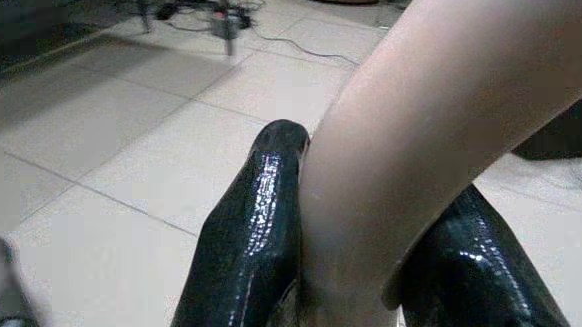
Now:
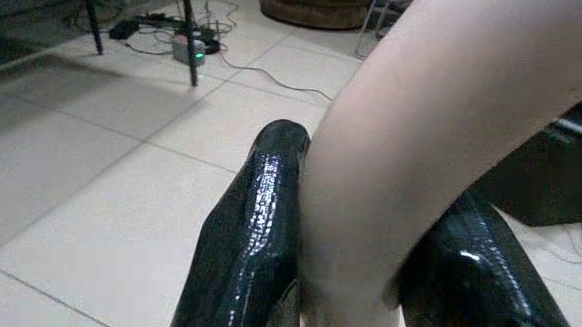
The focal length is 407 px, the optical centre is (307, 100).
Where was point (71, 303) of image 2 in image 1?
[143, 214]
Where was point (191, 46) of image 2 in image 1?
[226, 22]
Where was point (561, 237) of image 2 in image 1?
[557, 169]
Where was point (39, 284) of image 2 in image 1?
[118, 201]
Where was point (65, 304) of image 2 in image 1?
[139, 215]
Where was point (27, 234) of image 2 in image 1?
[104, 167]
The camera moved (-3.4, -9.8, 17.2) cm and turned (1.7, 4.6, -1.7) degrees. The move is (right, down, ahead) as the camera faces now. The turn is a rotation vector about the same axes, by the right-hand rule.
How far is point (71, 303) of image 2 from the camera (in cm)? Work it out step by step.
In image 1: (143, 214)
Lens distortion: small
With the camera's turn undone = (143, 214) rotated by (-1.7, -4.6, 1.7) degrees = (98, 226)
Shift in y = 226 - 303 = -77 px
Pixels from centre = 226 - 100 = 126 px
Depth = (focal length * move down - pixels from centre * move ahead) / shift = (407 * (-9.8) - 126 * 17.2) / (-77) = (-3988.6 - 2167.2) / (-77) = -6155.8 / (-77) = 79.9 cm
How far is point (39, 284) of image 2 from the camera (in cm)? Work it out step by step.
In image 1: (118, 201)
Lens distortion: small
With the camera's turn undone = (118, 201) rotated by (-1.7, -4.6, 1.7) degrees = (72, 212)
Shift in y = 212 - 284 = -72 px
Pixels from centre = 212 - 100 = 112 px
Depth = (focal length * move down - pixels from centre * move ahead) / shift = (407 * (-9.8) - 112 * 17.2) / (-72) = (-3988.6 - 1926.4) / (-72) = -5915 / (-72) = 82.2 cm
